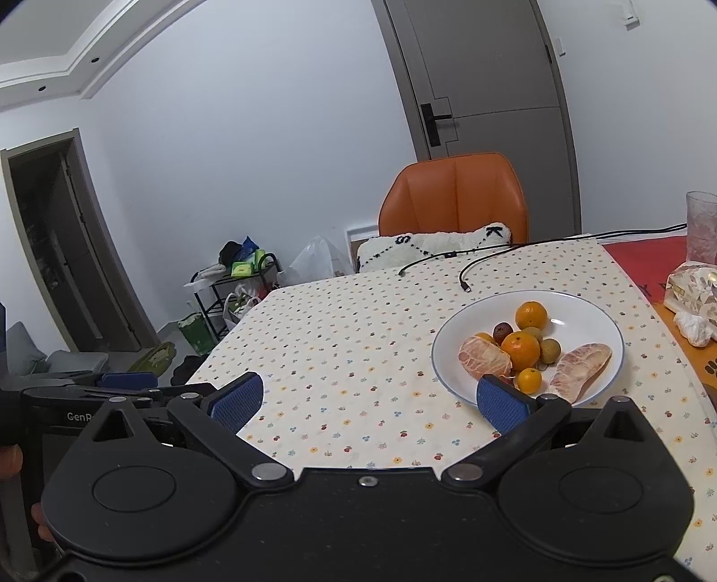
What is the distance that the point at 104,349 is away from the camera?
2.73 meters

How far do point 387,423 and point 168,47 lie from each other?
2604 mm

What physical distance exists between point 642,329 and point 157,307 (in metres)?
3.13

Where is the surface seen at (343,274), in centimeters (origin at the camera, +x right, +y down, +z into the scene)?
(-14.3, -12.9, 186.3)

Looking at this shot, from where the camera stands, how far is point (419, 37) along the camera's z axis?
1.35 meters

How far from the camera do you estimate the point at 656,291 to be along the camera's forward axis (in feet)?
1.19

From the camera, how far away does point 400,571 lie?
34 millimetres

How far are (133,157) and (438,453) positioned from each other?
9.159 ft

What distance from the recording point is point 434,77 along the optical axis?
1.45 meters

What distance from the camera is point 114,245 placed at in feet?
7.11

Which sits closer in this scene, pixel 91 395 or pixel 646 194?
pixel 91 395

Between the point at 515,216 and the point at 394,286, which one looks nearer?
the point at 394,286

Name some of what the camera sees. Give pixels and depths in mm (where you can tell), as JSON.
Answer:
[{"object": "dark red date", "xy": [503, 332]}, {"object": "small kumquat", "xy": [530, 381], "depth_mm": 286}, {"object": "plate", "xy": [587, 314], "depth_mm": 330}]

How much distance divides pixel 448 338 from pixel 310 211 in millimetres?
1725

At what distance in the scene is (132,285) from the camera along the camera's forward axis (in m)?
2.32

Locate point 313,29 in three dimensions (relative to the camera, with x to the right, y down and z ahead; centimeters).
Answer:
(-30.8, -149.3, 140.8)

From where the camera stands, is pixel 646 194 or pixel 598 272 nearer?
pixel 598 272

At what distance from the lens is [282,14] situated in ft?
4.50
